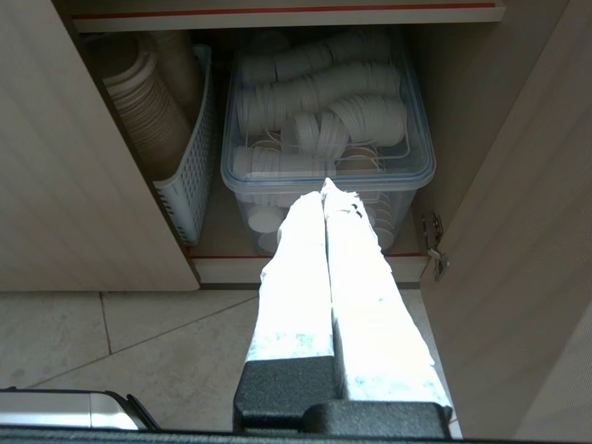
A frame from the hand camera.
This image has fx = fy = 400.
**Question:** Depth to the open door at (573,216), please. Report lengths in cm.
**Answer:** around 32.1 cm

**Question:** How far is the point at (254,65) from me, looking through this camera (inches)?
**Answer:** around 27.5 in

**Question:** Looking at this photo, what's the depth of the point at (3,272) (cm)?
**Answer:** around 68.5 cm

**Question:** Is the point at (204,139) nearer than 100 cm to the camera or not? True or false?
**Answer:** true

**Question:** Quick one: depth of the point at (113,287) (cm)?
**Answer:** around 73.4 cm

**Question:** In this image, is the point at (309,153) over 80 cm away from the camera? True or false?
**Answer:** false

